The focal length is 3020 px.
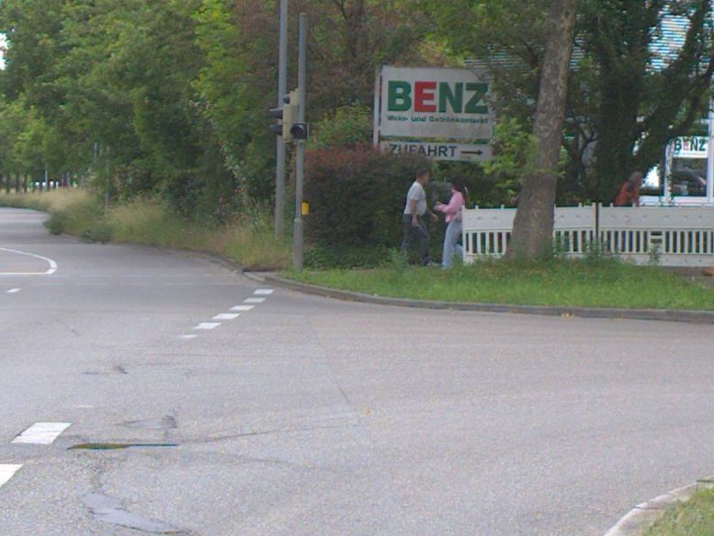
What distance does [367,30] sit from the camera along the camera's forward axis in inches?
2308

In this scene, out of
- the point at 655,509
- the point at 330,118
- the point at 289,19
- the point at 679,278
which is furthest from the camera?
the point at 289,19

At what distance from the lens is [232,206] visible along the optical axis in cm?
7297

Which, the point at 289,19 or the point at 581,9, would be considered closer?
the point at 581,9

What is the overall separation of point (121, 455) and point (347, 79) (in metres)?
40.3

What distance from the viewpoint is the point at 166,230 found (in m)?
76.7

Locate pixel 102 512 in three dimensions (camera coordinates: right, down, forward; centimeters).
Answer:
(-119, 114, 1413)

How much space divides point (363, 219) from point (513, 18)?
495cm

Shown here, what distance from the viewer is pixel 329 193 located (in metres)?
52.6

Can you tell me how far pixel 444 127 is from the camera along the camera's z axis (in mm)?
54235

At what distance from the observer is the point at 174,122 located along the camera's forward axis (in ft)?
242

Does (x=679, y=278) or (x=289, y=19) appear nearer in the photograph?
(x=679, y=278)

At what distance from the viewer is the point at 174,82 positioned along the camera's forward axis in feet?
233

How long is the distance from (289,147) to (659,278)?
635 inches

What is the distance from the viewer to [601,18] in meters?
45.7

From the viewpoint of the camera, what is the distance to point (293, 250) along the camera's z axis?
5329cm

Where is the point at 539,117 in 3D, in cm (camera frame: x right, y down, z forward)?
(312, -254, 5183)

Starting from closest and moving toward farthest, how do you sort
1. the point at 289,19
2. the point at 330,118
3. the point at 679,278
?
the point at 679,278
the point at 330,118
the point at 289,19

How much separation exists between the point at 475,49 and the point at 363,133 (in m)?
3.16

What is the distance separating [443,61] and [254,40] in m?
3.70

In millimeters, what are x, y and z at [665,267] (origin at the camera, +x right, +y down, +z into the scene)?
(4559, -9, 44787)

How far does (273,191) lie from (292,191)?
0.39 meters

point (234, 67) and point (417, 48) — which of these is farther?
point (234, 67)
